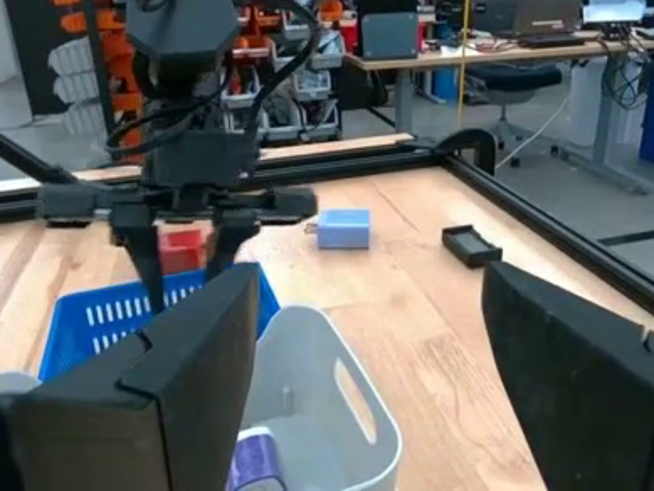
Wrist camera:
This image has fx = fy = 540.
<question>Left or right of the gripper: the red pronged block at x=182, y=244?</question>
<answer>Left.</answer>
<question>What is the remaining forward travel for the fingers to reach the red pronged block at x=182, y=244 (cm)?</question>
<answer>About 38.2 centimetres.</answer>
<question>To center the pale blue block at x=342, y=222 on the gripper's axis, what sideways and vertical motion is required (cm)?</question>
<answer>Right 1.5 centimetres, down 16.9 centimetres.</answer>
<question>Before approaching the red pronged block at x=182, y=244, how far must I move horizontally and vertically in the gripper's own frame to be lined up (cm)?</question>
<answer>Left 14.3 centimetres, down 17.8 centimetres.</answer>
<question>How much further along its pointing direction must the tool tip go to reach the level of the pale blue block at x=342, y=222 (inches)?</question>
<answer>About 16.4 inches.</answer>
